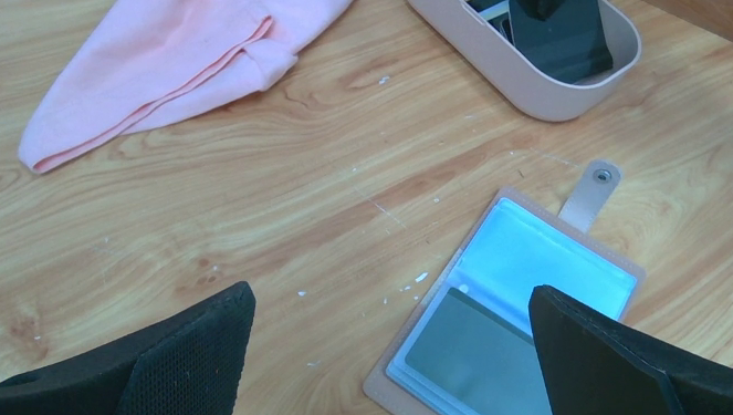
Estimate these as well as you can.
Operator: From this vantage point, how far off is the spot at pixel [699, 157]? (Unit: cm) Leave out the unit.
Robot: 34.4
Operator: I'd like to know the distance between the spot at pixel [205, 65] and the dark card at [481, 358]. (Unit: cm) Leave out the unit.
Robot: 25.7
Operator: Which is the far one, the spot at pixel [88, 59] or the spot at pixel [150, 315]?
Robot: spot at pixel [88, 59]
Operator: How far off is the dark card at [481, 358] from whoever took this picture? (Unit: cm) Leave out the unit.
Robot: 24.8
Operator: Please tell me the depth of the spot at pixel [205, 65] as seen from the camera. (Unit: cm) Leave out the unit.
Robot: 33.1
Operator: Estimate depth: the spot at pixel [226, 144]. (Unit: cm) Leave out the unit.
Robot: 31.5
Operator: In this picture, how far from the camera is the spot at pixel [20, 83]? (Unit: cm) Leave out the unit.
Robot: 32.3
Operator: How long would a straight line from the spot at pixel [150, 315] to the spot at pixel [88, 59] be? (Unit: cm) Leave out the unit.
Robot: 17.0
